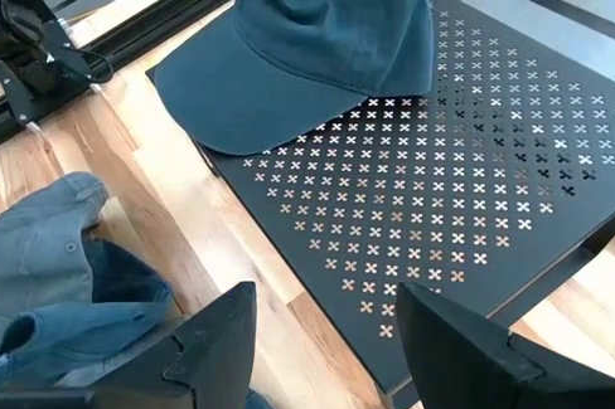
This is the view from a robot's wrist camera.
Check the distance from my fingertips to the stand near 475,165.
17.5 centimeters
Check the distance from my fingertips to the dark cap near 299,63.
19.5 centimeters
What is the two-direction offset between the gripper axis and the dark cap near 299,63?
left: 0.8 centimeters and up: 6.3 centimeters
